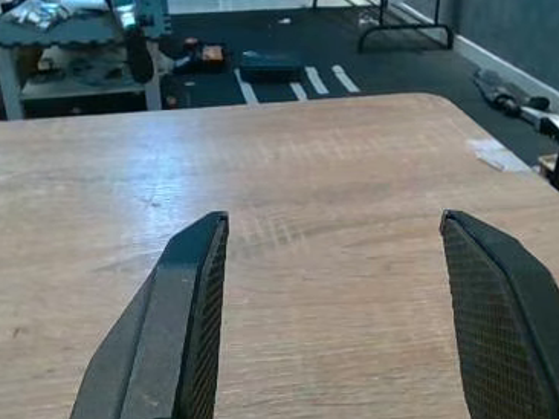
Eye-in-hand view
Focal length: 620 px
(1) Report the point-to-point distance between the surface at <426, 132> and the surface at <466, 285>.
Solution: 382 mm.
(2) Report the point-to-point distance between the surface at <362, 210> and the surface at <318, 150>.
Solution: 81 mm.
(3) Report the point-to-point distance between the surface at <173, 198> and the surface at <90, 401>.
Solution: 313 mm.
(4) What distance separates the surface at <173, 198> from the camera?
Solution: 380 mm.
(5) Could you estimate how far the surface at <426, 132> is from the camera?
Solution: 464 mm.
